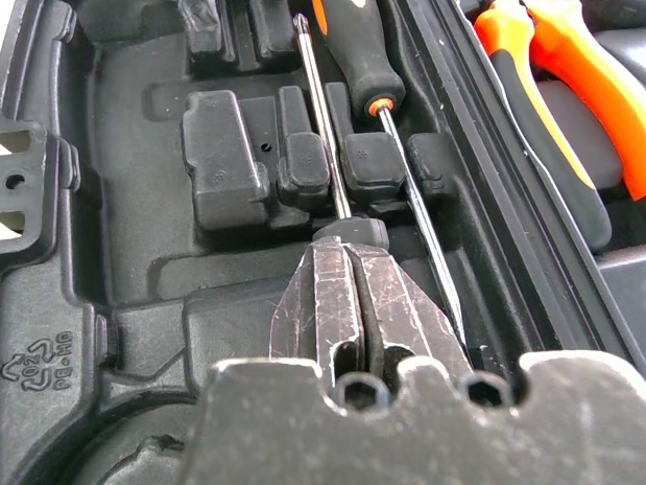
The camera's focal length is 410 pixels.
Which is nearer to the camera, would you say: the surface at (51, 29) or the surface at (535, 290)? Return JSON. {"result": "surface at (535, 290)"}
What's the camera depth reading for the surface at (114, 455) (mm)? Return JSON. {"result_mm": 96}
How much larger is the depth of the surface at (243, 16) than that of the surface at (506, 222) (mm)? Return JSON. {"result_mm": 51}
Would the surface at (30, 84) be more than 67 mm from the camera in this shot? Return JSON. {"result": true}
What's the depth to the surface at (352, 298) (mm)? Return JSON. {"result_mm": 72}
